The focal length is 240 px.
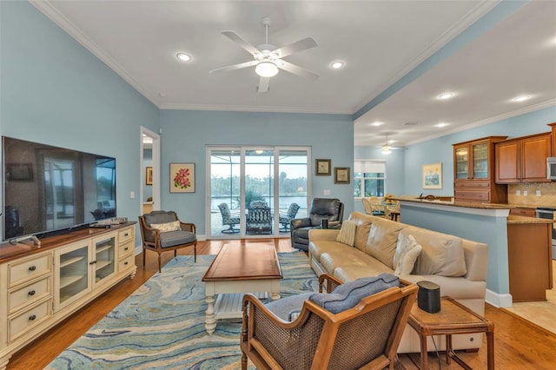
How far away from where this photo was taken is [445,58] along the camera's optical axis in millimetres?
2871

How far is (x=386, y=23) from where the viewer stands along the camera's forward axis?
2568mm

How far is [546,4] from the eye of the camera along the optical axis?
6.53 feet

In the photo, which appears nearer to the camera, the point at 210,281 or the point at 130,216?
the point at 210,281

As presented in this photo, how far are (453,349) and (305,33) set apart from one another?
3265mm

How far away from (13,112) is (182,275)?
2454mm

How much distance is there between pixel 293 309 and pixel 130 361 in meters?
1.24

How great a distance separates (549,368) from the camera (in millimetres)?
1644

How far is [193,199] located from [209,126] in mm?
1688

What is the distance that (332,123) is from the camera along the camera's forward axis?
18.8ft

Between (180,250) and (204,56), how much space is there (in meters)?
3.41

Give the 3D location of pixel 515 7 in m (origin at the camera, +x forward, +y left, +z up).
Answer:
(2.08, -2.07, 1.54)

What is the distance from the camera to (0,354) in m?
1.60

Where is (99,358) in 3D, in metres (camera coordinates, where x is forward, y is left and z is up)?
(1.75, 1.31, -1.27)

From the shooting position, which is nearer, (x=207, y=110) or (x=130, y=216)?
(x=130, y=216)

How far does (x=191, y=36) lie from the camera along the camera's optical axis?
9.19 feet

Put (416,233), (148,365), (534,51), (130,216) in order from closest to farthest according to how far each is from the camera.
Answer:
(148,365), (416,233), (534,51), (130,216)

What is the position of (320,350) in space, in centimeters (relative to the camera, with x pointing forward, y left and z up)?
(93, -16, -64)

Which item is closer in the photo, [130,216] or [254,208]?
[130,216]

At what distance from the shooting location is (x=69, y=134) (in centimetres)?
274

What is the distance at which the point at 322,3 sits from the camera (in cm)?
230

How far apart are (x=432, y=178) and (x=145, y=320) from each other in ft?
27.3

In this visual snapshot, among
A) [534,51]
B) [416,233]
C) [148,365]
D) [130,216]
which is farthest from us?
[130,216]
